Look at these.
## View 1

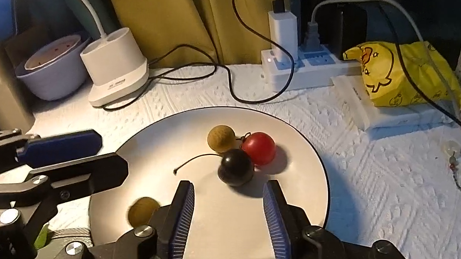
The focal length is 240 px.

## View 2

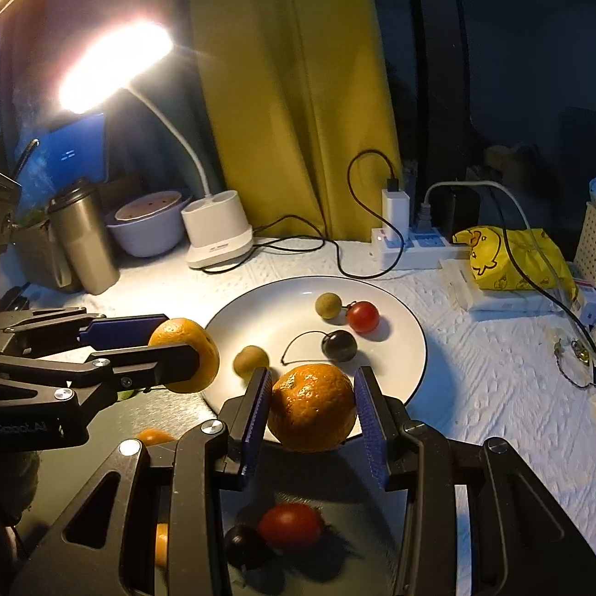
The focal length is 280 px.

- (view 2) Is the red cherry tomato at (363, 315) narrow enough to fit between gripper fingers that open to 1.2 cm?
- No.
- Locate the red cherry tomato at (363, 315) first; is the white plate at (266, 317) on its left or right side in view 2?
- Left.
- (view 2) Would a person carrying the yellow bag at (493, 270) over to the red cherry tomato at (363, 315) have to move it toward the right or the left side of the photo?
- Left.
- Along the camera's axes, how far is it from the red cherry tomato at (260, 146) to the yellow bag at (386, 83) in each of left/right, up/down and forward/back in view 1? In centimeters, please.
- Right: 12.9 cm, then up: 5.7 cm, then forward: 0.7 cm.
